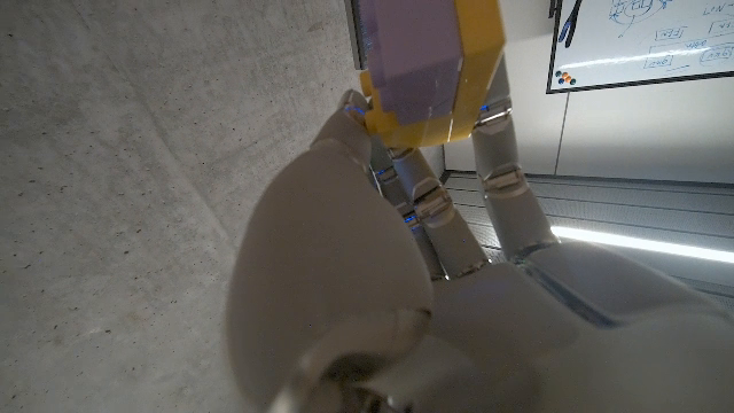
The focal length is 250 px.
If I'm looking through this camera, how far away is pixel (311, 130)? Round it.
Looks like 1.11 m.
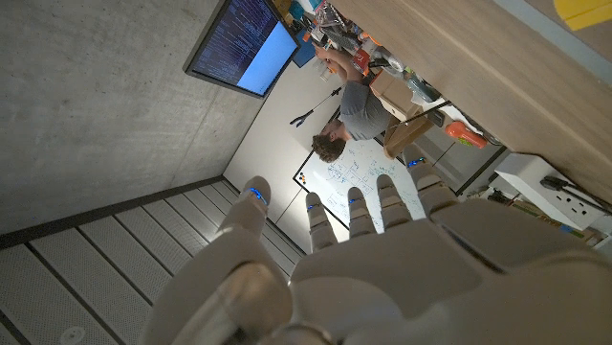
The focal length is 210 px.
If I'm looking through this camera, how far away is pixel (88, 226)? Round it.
Looks like 1.34 m.
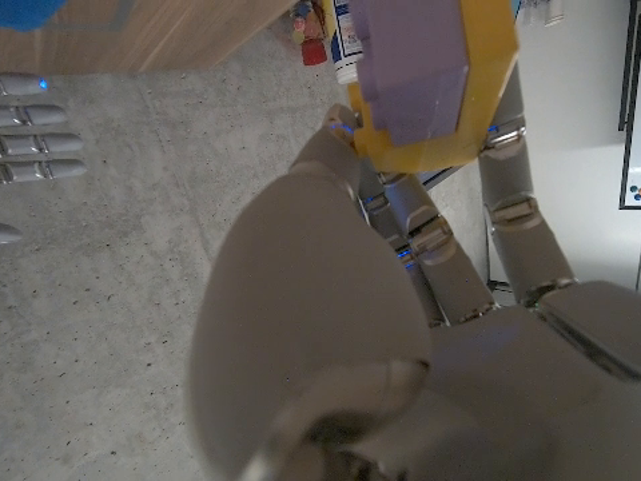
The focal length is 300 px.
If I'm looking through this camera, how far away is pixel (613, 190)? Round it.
Looks like 1.54 m.
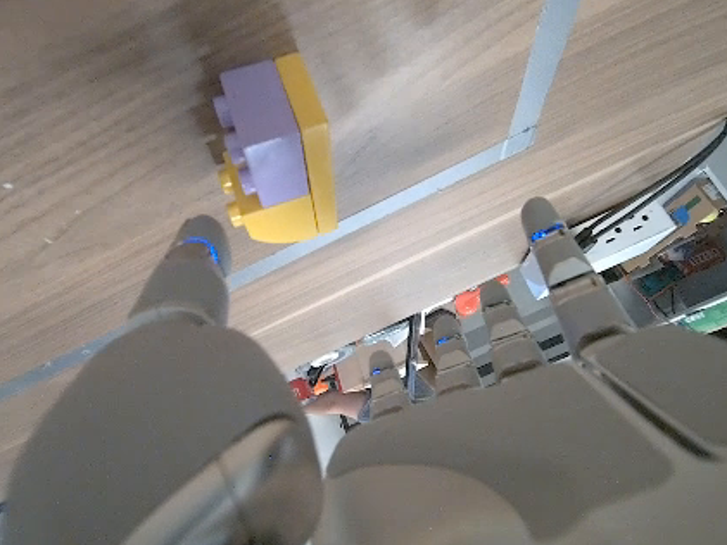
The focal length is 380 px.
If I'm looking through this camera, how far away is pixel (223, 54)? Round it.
Looks like 0.13 m.
